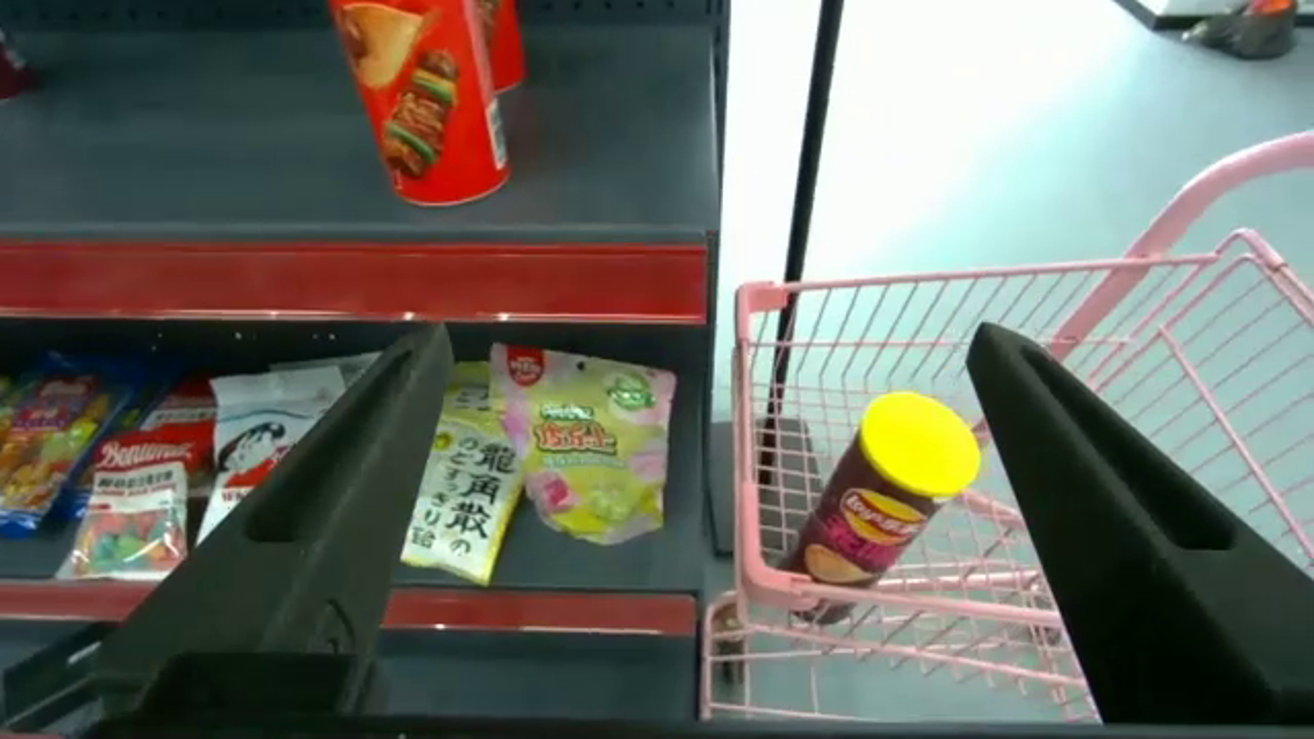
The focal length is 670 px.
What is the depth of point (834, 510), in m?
0.430
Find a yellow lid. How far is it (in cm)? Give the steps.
Pixel: (918, 442)
Edge pixels: (864, 417), (976, 473)
Apparent size = √((976 − 864)² + (473 − 417)²) = 125 px
Actual size ≈ 6.8 cm
Distance = focal length × actual size ÷ apparent size = 670 × 6.8 ÷ 125 = 36.4 cm
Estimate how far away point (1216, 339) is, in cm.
152.5
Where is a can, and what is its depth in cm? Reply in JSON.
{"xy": [413, 40], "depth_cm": 29.5}
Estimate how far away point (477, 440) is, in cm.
74.1
